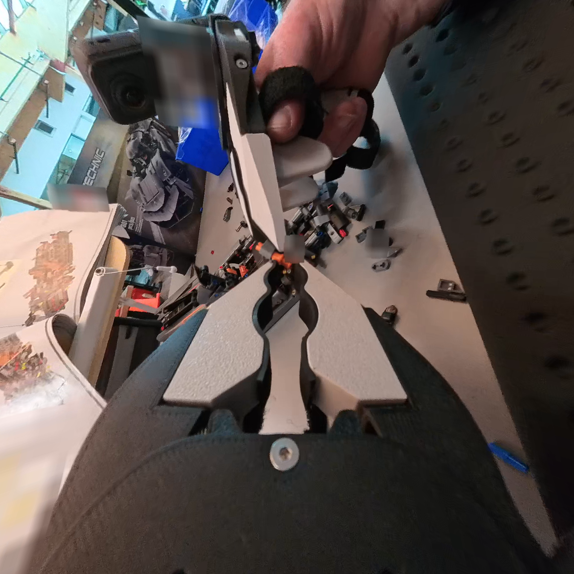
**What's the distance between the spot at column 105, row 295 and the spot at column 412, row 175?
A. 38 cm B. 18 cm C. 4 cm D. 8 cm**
A.

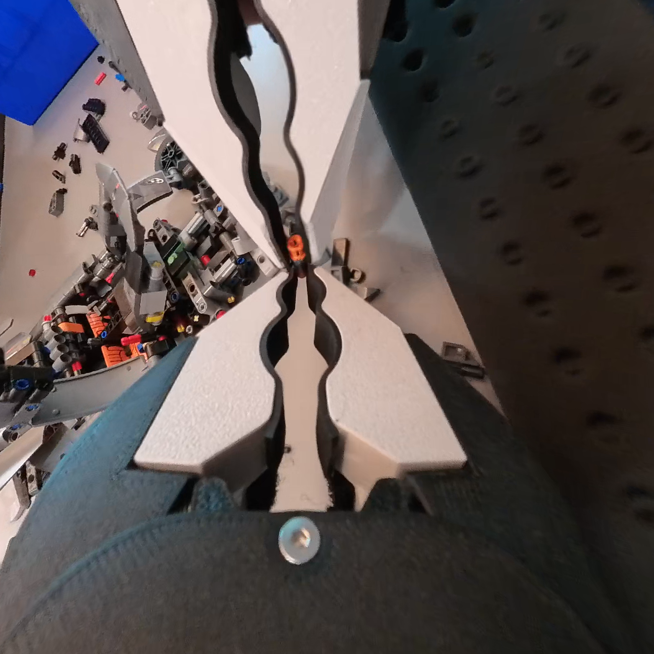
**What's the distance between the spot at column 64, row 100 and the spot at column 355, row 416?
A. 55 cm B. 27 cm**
A.

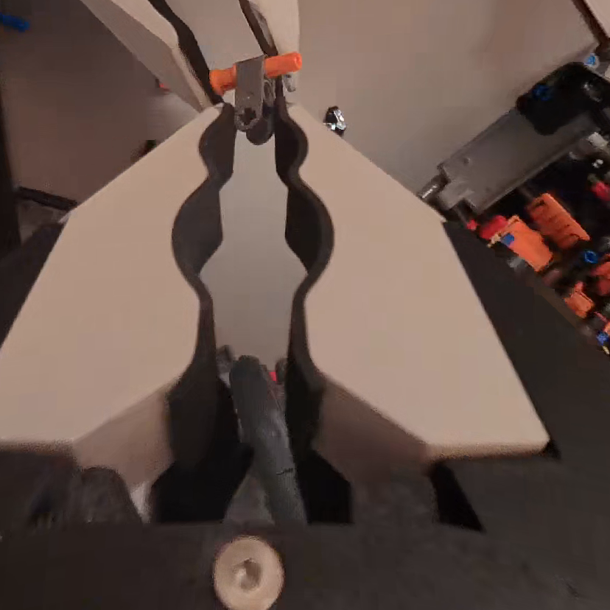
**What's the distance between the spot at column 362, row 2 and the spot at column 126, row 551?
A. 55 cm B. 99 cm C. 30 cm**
C.

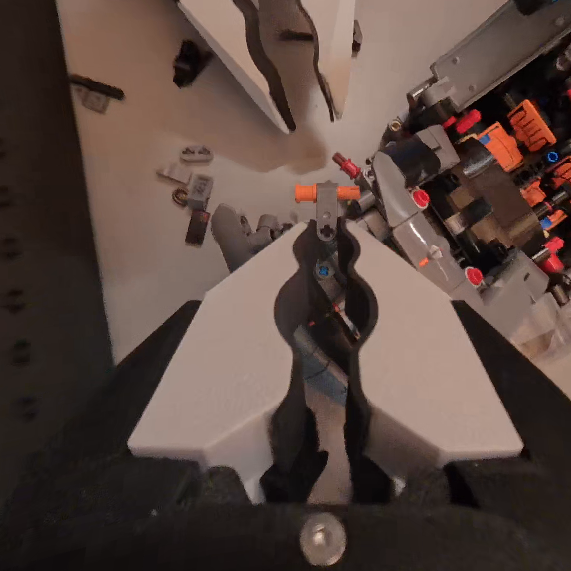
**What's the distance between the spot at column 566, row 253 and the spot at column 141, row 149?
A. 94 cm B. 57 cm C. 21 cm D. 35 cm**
C.

